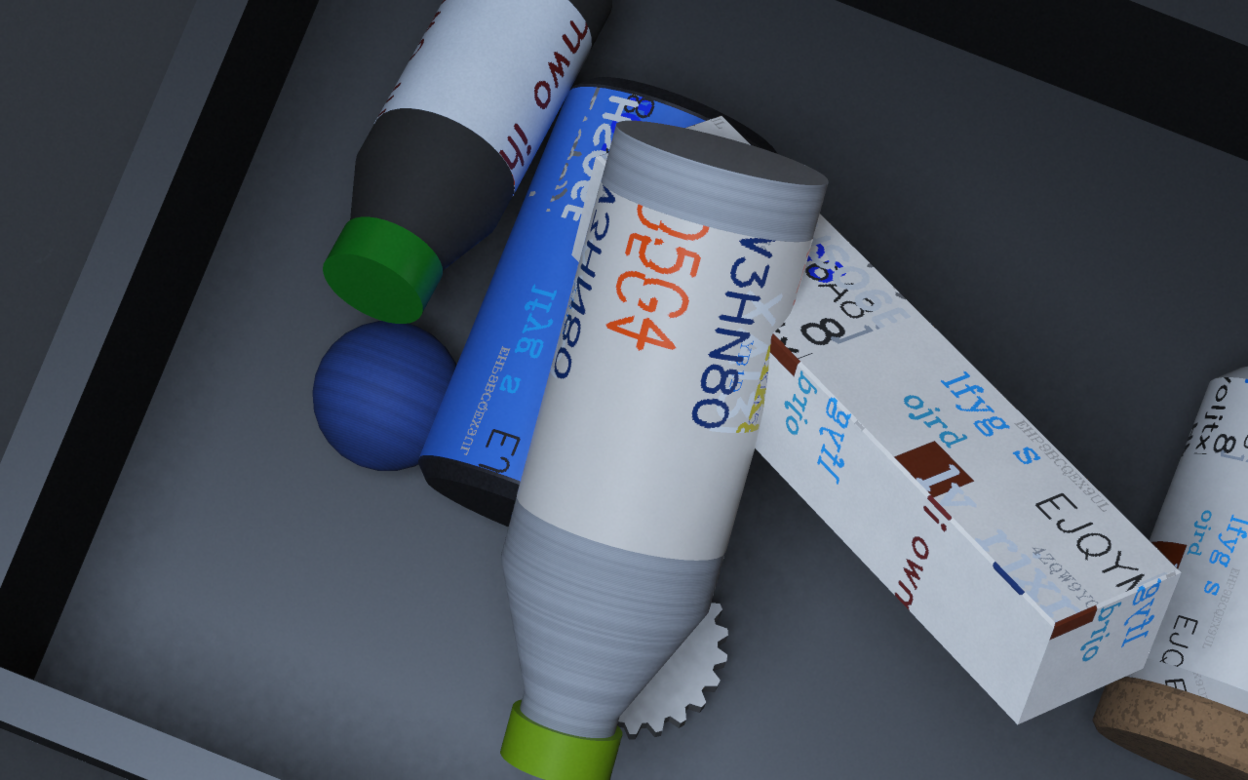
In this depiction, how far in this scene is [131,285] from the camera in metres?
1.133

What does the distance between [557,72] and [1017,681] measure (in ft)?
0.791

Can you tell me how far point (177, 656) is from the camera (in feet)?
4.039

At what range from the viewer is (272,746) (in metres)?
1.228

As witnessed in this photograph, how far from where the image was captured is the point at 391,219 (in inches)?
45.76

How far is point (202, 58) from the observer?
1.138m

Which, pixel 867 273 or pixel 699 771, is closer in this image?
pixel 867 273

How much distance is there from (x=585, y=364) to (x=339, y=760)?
18.9 centimetres

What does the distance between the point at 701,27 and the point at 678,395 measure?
20.6 cm

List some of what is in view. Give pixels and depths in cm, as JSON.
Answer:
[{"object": "bottle", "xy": [455, 144], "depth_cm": 116.7}, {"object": "box", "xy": [949, 487], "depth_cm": 106.5}]

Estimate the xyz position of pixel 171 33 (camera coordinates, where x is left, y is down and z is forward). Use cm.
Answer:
(13.3, -10.5, 126.1)

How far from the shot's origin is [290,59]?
125.0 centimetres

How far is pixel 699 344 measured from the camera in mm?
1083

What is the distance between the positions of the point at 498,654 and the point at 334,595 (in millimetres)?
50

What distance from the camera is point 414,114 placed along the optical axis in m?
1.172

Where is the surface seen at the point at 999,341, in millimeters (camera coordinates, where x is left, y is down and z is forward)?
(-109, -14, 1247)

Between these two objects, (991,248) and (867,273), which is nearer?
(867,273)
